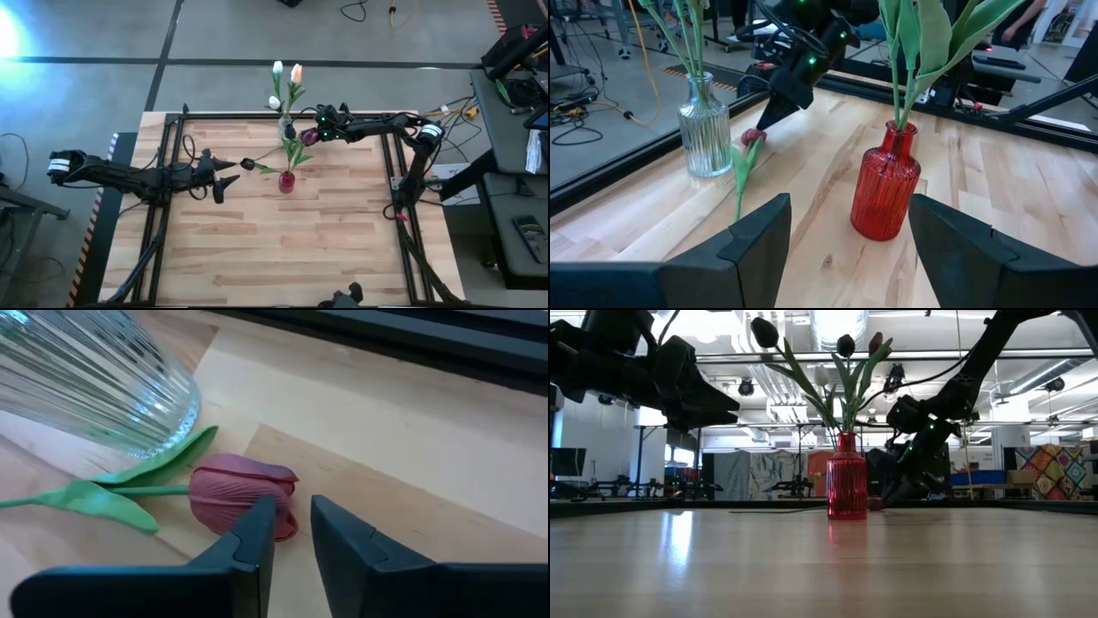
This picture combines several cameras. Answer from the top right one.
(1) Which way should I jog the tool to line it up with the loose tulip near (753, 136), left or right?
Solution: Left
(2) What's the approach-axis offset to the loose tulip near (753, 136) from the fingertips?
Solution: 32.4 cm
